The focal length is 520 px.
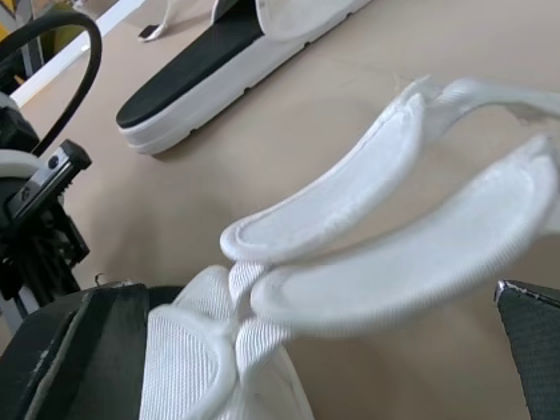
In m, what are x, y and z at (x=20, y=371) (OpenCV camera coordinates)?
(-0.031, 0.020, 0.061)

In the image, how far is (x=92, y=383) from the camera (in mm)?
68

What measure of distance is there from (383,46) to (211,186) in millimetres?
131

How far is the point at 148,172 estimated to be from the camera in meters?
0.358

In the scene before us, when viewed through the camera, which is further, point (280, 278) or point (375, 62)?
point (375, 62)

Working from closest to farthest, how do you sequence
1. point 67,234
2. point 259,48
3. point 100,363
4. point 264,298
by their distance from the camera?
point 100,363 < point 264,298 < point 67,234 < point 259,48

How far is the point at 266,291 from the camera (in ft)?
0.489

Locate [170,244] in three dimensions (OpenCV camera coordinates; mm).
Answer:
(-62, 19, 289)

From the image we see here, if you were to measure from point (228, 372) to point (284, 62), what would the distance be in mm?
273

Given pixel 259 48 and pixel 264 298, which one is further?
pixel 259 48

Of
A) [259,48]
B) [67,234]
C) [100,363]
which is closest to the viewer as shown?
[100,363]

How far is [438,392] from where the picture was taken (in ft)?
0.499

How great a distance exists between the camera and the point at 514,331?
94 millimetres

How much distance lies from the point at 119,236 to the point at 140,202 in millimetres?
29

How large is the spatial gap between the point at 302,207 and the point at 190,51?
0.242 metres

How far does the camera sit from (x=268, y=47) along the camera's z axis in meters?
0.339

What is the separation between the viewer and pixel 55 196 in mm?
227

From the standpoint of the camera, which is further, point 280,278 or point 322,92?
point 322,92

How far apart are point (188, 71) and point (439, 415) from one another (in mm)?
275

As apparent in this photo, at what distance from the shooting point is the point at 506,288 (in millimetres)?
97

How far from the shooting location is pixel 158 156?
14.43 inches

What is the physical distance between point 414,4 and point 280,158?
0.132 meters

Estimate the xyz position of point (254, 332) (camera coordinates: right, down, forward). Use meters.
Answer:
(-0.007, 0.033, 0.138)
